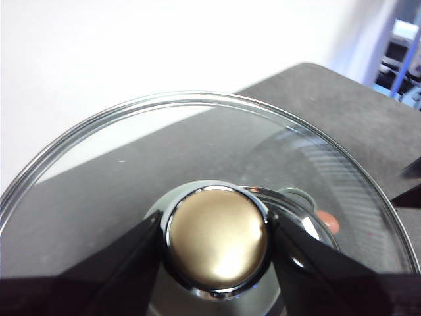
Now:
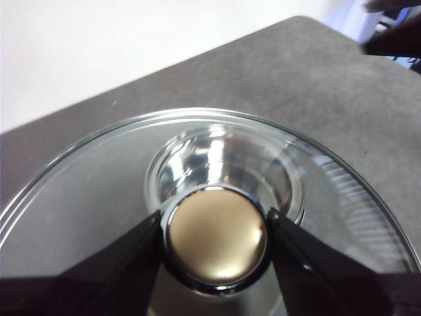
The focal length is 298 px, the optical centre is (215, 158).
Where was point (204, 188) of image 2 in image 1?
moved
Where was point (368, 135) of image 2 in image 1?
[395, 190]
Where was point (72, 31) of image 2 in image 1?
[77, 93]
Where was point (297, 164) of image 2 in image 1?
hidden
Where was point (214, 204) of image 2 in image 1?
moved
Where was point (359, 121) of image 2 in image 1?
[384, 174]
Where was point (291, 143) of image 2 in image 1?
hidden
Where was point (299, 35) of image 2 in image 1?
[307, 82]
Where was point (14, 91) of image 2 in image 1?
[15, 157]
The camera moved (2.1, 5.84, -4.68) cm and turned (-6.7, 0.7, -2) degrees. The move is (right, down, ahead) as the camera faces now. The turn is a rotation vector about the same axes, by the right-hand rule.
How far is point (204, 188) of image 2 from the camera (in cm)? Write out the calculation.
Match in image 1: it moved, so can't triangulate
Depth by eye ≈ 12.3 cm
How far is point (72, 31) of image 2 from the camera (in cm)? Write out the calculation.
Match in image 1: (77, 93)
Lens distortion: small
Without the rotation = (77, 93) rotated by (6.7, -0.7, 2) degrees = (71, 50)
Parallax in y = 50 - 31 = 19 px
Pixels from centre = 50 - 158 = -108 px
Depth = (focal length · move down - pixels from centre · move ahead) / parallax = (298 · 5.84 - (-108) · (-4.68)) / 19 = (1740.32 - 505.44) / 19 = 1234.88 / 19 = 65.0 cm
